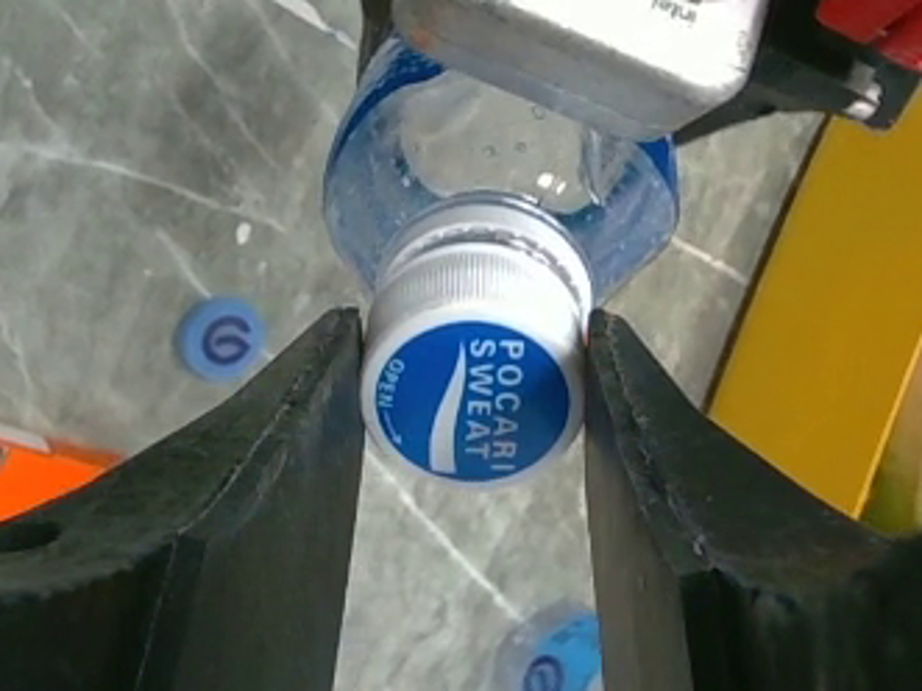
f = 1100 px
**Question:** More than 5 cm wide: is that true of the blue label at column 474, row 402?
**Answer:** No.

**Question:** Estimate the distance that separates the cap at column 480, row 305 and the blue label at column 474, row 402.
**Answer:** Around 1.3 cm.

